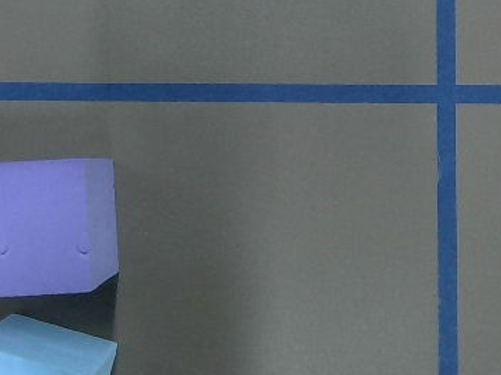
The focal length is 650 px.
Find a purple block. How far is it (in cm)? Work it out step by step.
Pixel: (34, 221)
Edge pixels: (32, 162), (38, 294)
Size in pixels = √((38 − 32)² + (294 − 162)²) = 132 px
Physical size ≈ 5.9 cm
Depth = focal length × physical size / size in pixels = 650 × 5.9 / 132 = 29.1 cm
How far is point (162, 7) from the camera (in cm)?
36.5
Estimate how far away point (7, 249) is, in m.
0.297
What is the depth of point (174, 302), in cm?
35.3
